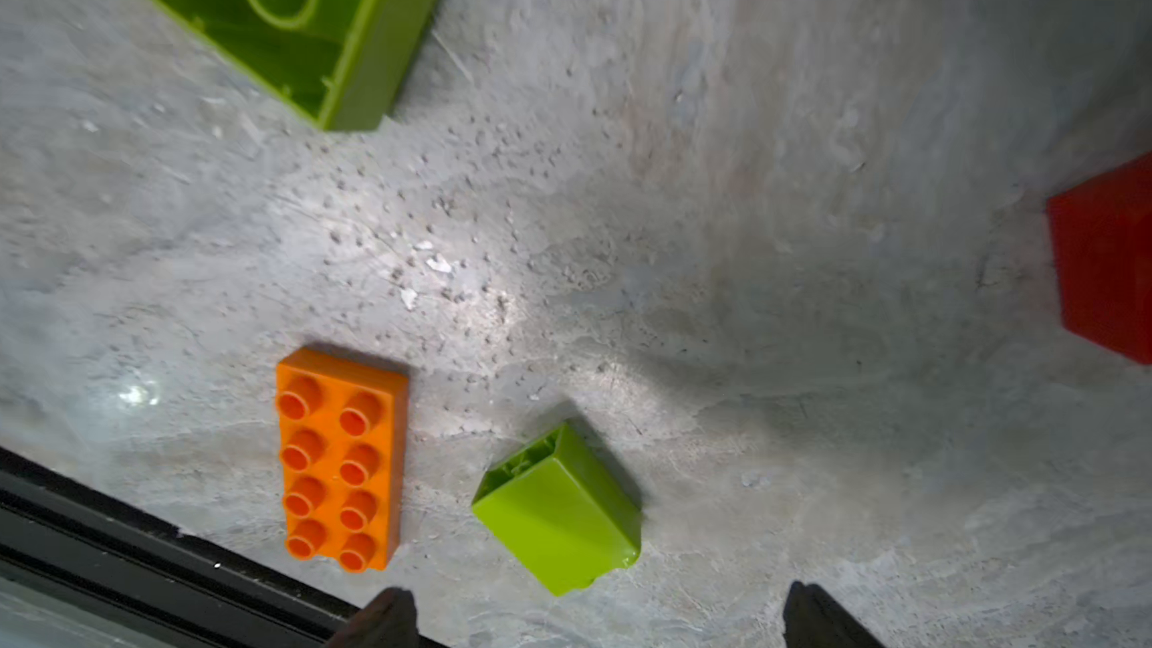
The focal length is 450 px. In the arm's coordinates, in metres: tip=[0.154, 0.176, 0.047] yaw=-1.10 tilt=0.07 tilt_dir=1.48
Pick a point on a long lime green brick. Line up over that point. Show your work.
Long lime green brick: at (550, 502)
Where the gripper would land: (600, 513)
Offset right in the picture ≈ -0.013 m
Offset up in the picture ≈ 0.003 m
Picture right, in the arm's axes = (cos(yaw), sin(yaw)) = (cos(-1.10), sin(-1.10)) = (0.454, -0.891)
Picture up, in the arm's axes = (-sin(yaw), cos(yaw)) = (0.891, 0.454)
Move = offset right · picture right + offset up · picture up = -0.013 · (0.454, -0.891) + 0.003 · (0.891, 0.454) = (-0.003, 0.013) m
New position = tip + move = (0.154, 0.176) + (-0.003, 0.013) = (0.151, 0.189) m
Length of the move = √((-0.003)² + 0.013²) = 0.013 m
Already lined up (within 0.02 m)? 0.013 < 0.02, so yes
